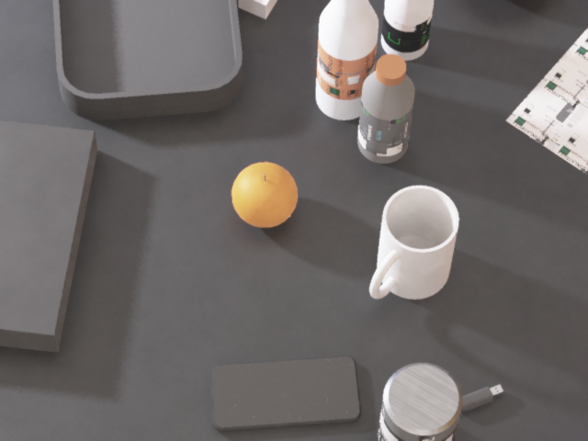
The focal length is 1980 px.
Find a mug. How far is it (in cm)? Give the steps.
Location: (415, 229)
Edge pixels: (380, 239), (452, 251)
Size in pixels = √((452 − 380)² + (251 − 239)²) = 73 px
Real size ≈ 7.1 cm
Distance = focal length × real size ÷ size in pixels = 1980 × 7.1 ÷ 73 = 192.6 cm
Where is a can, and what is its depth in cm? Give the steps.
Location: (421, 405)
Edge pixels: (382, 401), (462, 401)
Size in pixels = 462 − 382 = 80 px
Real size ≈ 7.4 cm
Distance = focal length × real size ÷ size in pixels = 1980 × 7.4 ÷ 80 = 183.2 cm
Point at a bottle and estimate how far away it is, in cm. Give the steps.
Location: (386, 111)
Edge pixels: (361, 106), (411, 111)
Size in pixels = √((411 − 361)² + (111 − 106)²) = 50 px
Real size ≈ 5.1 cm
Distance = focal length × real size ÷ size in pixels = 1980 × 5.1 ÷ 50 = 202.0 cm
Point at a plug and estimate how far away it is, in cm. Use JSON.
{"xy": [480, 397], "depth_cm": 195.0}
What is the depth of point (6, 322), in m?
1.95
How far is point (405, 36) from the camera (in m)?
2.11
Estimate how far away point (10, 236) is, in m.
2.00
